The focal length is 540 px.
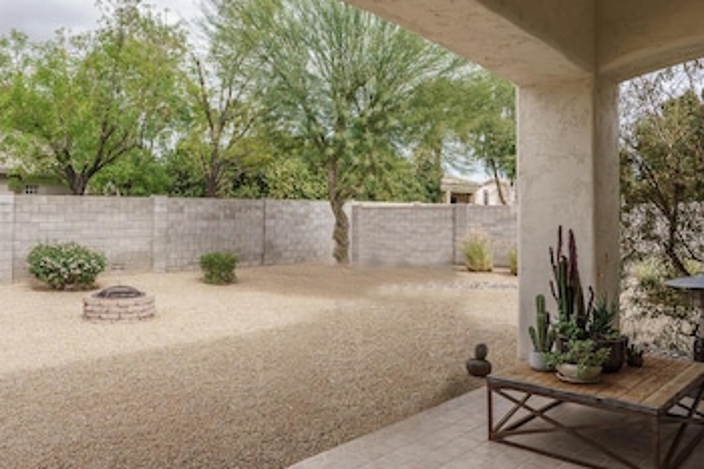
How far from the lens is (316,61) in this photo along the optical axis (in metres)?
11.0

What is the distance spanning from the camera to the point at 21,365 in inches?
181

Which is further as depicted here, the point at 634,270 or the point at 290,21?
the point at 290,21

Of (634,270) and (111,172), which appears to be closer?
(634,270)

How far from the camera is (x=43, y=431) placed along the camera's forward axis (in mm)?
3249

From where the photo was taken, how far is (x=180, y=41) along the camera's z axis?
40.0 ft

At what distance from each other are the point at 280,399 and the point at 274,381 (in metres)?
0.47

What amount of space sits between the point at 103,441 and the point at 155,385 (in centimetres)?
113

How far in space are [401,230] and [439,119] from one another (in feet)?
10.6

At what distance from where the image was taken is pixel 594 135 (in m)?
4.51

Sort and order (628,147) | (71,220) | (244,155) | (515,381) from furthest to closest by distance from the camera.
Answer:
(244,155)
(71,220)
(628,147)
(515,381)

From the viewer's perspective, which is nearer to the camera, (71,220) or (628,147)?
(628,147)

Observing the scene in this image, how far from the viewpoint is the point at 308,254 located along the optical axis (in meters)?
14.0

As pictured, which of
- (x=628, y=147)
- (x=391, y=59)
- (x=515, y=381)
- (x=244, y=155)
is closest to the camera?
(x=515, y=381)

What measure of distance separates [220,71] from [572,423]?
11.1m

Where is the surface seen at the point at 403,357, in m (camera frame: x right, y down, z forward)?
(0.45, 1.22, 5.70)

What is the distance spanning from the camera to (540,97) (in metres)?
4.68

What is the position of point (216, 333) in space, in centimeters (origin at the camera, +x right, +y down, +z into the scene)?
(-167, 118, 637)

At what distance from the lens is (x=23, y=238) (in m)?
8.66

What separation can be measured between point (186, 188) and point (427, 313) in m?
10.3

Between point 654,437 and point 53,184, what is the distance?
15.3 metres

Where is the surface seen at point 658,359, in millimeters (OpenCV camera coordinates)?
(1947, 803, 4097)

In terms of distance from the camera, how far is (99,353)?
17.0ft
